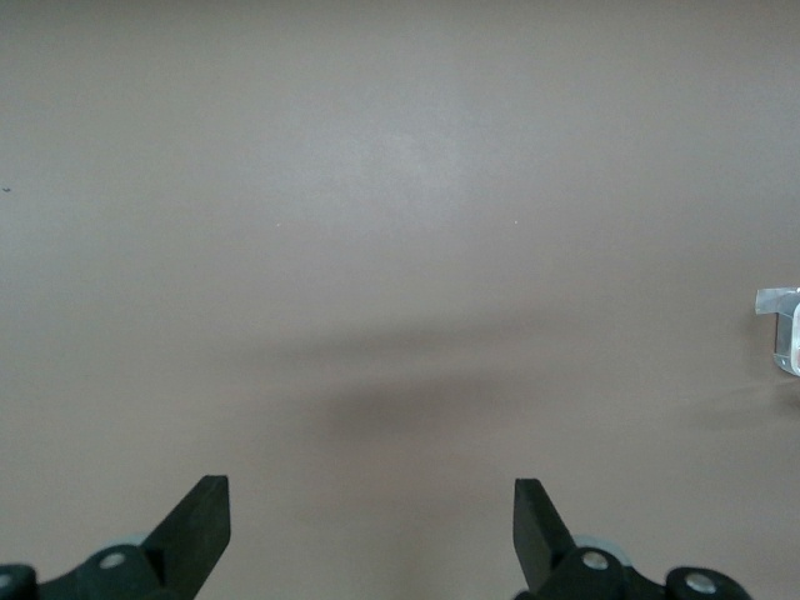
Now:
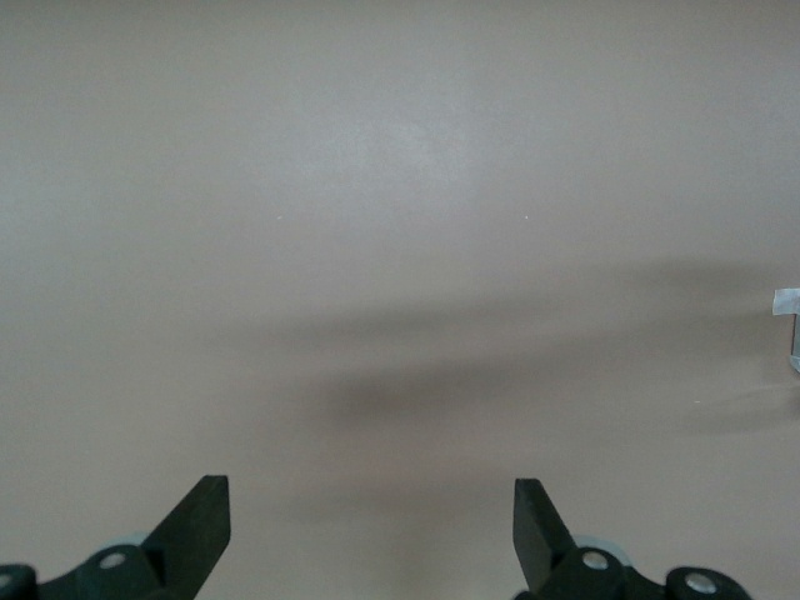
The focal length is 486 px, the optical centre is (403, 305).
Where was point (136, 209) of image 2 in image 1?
[140, 217]
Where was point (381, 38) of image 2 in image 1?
[375, 53]
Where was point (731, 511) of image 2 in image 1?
[722, 508]
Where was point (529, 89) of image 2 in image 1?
[516, 100]
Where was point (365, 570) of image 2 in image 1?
[363, 570]
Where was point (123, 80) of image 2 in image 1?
[128, 95]
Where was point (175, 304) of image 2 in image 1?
[177, 309]
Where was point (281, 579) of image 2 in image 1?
[281, 580]
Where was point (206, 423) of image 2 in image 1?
[207, 425]
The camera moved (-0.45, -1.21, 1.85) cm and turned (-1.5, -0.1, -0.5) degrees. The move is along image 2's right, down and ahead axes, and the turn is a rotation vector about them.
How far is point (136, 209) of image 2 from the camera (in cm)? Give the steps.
Same point in image 1: (140, 217)
Lens distortion: small
Without the rotation = (140, 217) rotated by (1.5, 0.1, 0.5) degrees = (141, 202)
Parallax in y = 202 − 209 = -7 px, too small to triangulate
Depth by eye ≈ 53.7 cm
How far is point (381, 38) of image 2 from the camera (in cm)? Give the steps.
Same point in image 1: (375, 53)
Lens distortion: small
Without the rotation = (375, 53) rotated by (1.5, 0.1, 0.5) degrees = (378, 36)
Parallax in x = 378 − 381 = -3 px, too small to triangulate
Depth by eye ≈ 50.7 cm
